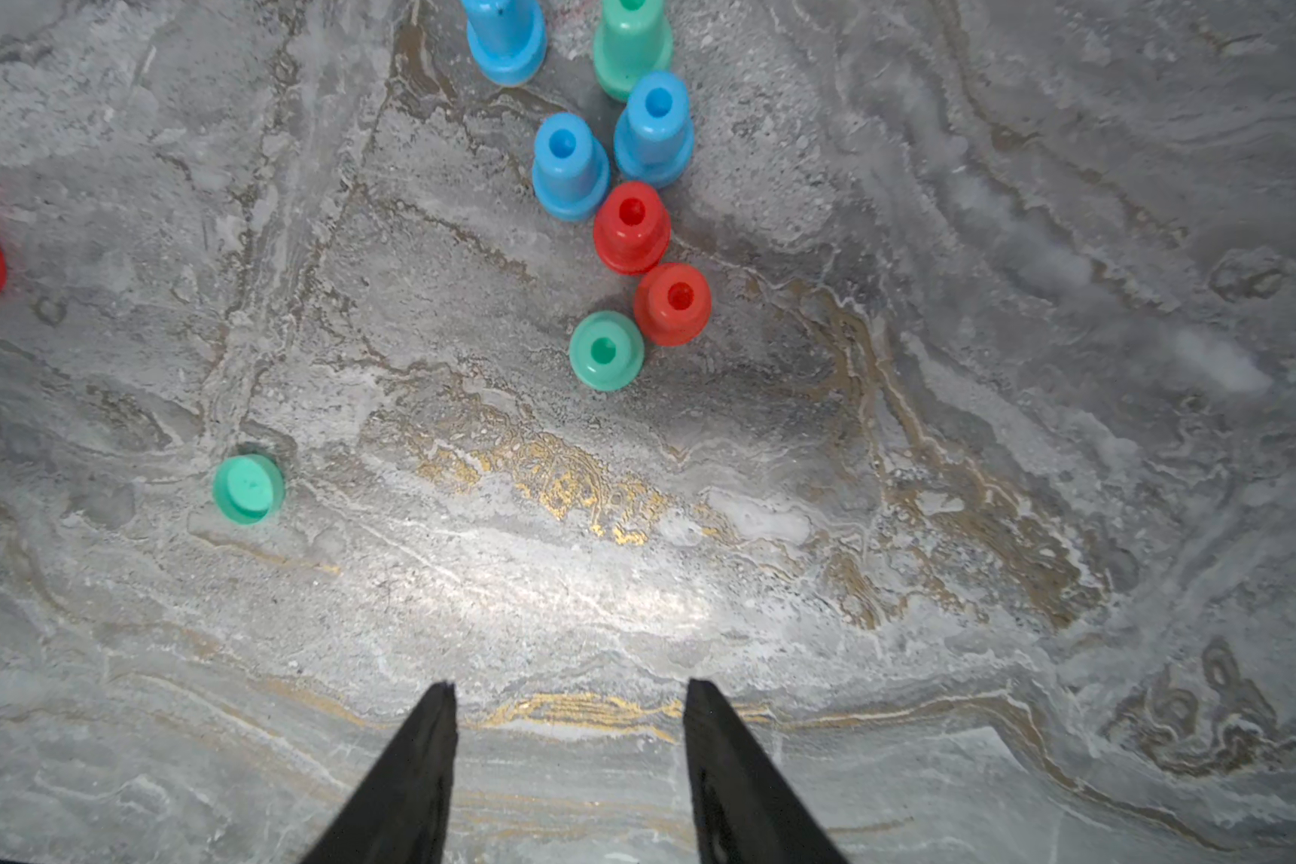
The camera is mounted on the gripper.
Prompt: Which edge should a side-to-side scan start from, right or left, if the green cap located at (x=248, y=489) is meant to come ahead of the red cap located at (x=634, y=225)?
Response: left

Prompt: If the wrist rolled 180 degrees so the camera is upside down, would the blue cap located at (x=569, y=166) show up to the left or right of the green cap located at (x=248, y=489)?
Response: left

Prompt: Cropping slivers off the image's upper edge, which object is lost sooner, the green cap located at (x=248, y=489) or the blue cap located at (x=569, y=166)?
Response: the blue cap

